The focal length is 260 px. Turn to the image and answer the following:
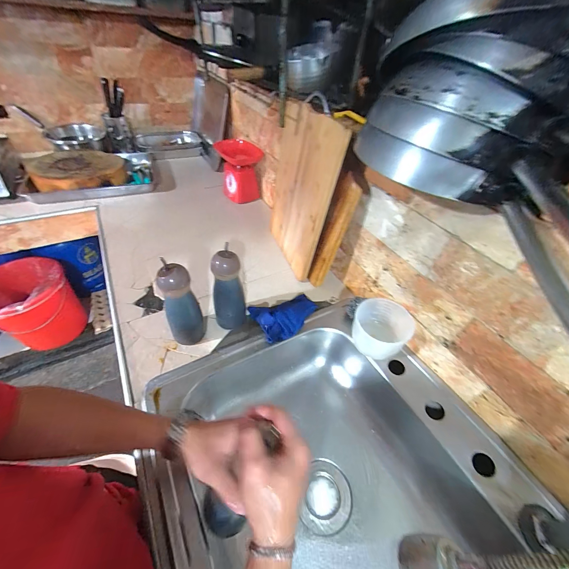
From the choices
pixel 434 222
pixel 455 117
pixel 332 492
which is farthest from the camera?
pixel 332 492

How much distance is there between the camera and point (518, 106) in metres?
0.294

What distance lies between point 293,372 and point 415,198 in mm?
462

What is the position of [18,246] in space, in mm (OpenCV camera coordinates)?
(-905, -128, 879)

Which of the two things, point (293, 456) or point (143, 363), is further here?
point (143, 363)

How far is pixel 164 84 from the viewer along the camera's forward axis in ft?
4.154

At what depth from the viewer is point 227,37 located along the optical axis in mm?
1031

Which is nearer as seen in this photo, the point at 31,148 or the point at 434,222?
the point at 434,222

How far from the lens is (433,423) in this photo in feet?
1.632

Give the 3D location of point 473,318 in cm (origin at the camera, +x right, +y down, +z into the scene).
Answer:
(33.1, 5.9, 45.1)

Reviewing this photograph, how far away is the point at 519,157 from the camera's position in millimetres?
310

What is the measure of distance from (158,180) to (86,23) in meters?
0.674

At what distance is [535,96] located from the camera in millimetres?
282

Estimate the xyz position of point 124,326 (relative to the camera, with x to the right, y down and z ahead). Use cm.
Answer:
(-37.1, 9.6, 59.7)

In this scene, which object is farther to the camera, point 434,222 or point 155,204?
point 155,204

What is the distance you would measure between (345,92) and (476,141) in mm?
583

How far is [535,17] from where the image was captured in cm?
26.0

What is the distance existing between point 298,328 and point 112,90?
52.63 inches

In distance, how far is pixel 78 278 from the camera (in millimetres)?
1382

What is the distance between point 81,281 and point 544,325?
1795mm

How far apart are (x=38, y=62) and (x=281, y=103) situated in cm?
112.3

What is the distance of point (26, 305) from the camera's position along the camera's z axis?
1.034 metres

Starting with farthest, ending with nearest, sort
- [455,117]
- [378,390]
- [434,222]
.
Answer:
[378,390], [434,222], [455,117]
